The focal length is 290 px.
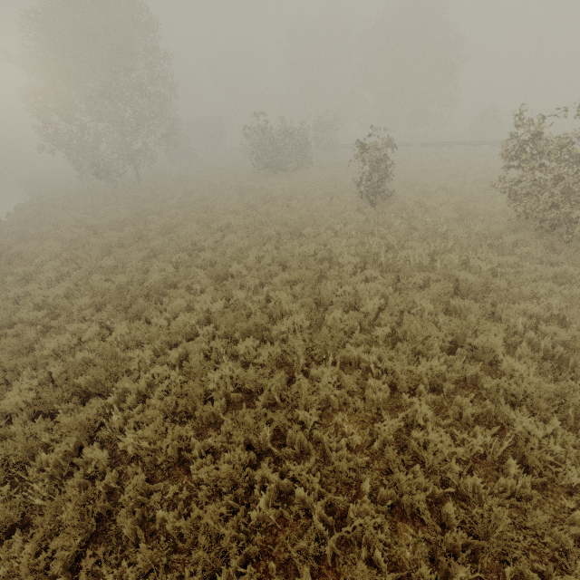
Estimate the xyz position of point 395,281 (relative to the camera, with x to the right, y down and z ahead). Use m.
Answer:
(2.92, -0.24, 8.02)

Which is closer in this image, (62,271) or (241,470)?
(241,470)

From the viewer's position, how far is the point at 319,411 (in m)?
4.83

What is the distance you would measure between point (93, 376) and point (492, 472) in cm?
713

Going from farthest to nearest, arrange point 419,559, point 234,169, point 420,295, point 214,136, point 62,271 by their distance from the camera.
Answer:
point 214,136 → point 234,169 → point 62,271 → point 420,295 → point 419,559

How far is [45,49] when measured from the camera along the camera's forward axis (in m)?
20.6

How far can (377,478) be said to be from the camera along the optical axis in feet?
13.4

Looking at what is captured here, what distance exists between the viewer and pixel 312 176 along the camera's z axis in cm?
2097

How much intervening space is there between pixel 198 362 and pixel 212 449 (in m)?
1.65

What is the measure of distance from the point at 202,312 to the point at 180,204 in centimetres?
1335

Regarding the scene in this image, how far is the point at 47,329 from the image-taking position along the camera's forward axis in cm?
828

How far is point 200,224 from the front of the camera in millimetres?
14070

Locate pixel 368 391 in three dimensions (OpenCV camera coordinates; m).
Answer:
(1.33, 1.73, 4.92)

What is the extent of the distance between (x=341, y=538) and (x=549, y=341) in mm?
5049

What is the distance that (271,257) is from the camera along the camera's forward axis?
416 inches

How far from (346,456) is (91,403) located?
4.87 meters

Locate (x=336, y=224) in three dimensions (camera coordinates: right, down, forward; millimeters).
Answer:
(2073, -2919, 12883)

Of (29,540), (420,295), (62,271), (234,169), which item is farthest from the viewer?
(234,169)

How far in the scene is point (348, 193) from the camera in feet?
53.5

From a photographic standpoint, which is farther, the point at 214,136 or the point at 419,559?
the point at 214,136

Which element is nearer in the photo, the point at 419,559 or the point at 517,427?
the point at 419,559

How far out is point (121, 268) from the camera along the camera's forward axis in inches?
428
